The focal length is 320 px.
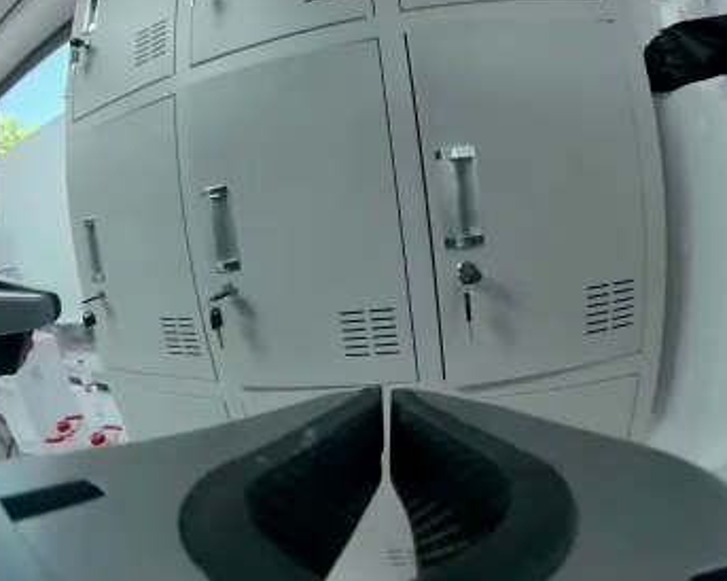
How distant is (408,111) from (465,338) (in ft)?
0.908

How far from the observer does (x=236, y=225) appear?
0.398 metres

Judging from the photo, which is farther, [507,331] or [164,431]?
[164,431]

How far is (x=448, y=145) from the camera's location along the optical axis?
32.4 cm

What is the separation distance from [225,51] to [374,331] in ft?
1.396

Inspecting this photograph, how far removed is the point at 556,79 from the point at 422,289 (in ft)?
0.979

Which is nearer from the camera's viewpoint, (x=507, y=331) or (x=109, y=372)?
(x=507, y=331)

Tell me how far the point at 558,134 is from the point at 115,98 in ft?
2.162

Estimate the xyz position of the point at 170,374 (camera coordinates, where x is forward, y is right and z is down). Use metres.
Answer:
(0.495, -0.317, 0.147)

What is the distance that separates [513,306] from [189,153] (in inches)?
18.48

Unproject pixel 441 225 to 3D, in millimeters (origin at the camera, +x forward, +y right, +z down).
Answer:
(347, 88, -71)

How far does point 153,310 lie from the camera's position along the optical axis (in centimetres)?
46.9

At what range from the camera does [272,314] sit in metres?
0.421

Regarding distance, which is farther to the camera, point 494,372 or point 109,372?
point 109,372

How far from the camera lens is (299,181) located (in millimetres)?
367

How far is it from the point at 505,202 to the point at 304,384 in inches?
13.76

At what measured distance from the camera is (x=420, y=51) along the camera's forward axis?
0.300m

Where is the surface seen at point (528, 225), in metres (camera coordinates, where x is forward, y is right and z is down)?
(0.331, 0.188, -0.069)

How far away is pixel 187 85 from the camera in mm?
363

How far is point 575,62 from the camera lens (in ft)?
0.878

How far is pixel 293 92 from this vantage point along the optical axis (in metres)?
0.340
